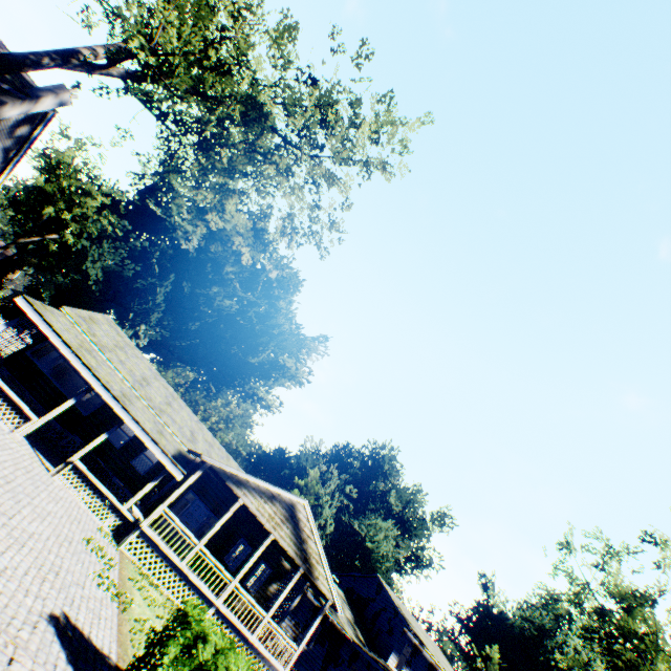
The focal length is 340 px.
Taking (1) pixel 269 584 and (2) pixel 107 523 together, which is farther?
(1) pixel 269 584

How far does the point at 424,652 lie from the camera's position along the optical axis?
1126 inches

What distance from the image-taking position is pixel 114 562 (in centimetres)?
1195

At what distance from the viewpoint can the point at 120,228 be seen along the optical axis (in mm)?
38156

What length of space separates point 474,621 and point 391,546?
1886 inches

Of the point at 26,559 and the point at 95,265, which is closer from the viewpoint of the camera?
the point at 26,559

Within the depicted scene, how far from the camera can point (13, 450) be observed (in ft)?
39.4

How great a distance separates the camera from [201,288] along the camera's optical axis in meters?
46.7

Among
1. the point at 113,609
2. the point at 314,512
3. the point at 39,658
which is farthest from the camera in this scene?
the point at 314,512

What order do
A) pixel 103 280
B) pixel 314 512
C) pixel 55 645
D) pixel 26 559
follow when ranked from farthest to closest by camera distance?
pixel 314 512, pixel 103 280, pixel 26 559, pixel 55 645

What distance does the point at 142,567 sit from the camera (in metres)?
14.0

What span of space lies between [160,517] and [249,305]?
119 feet

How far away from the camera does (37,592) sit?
6727mm

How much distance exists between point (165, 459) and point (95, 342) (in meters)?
7.92

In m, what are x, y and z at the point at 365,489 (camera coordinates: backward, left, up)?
(-52.25, -4.65, -23.92)

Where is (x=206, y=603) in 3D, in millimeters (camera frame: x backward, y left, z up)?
(-15055, 5810, -12020)

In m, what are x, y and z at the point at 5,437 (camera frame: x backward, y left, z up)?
(-12.40, 12.19, -3.78)

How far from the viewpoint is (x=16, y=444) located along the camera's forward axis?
42.2 ft

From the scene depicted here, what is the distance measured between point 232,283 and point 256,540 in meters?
35.2

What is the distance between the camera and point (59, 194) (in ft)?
130

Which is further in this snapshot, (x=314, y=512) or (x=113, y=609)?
(x=314, y=512)

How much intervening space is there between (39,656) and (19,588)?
1.54m

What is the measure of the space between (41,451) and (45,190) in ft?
110
